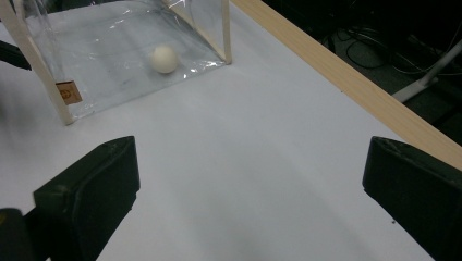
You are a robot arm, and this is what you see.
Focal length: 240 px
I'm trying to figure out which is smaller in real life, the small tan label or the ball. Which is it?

The small tan label

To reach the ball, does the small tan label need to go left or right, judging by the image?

Right

